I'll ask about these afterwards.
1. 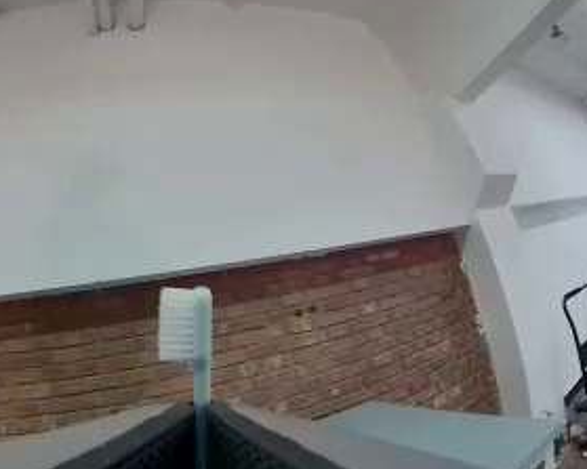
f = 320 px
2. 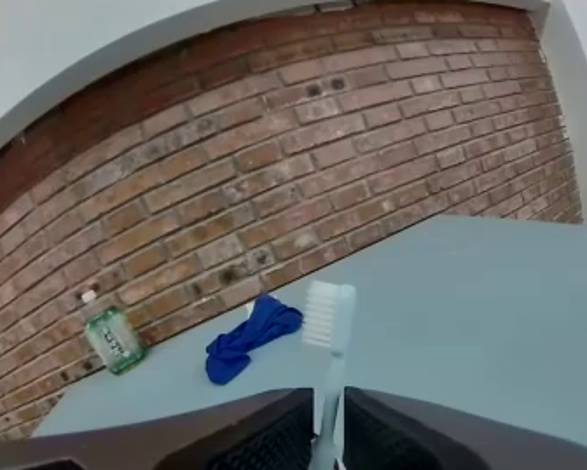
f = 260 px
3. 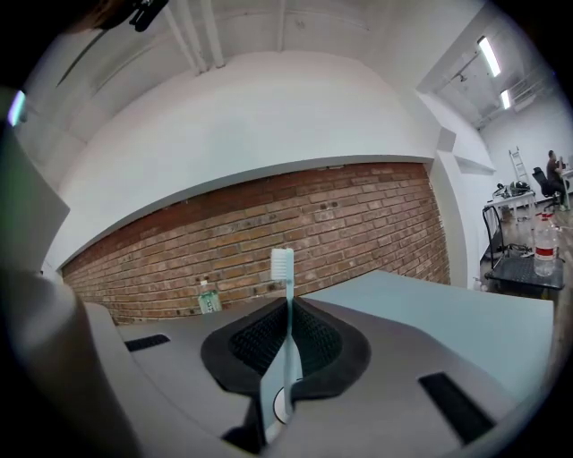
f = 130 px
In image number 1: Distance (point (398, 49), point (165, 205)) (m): 2.08
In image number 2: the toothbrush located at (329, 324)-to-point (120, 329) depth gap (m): 0.45
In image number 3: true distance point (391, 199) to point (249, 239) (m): 0.98
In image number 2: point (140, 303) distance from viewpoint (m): 0.64
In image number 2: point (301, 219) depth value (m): 0.69
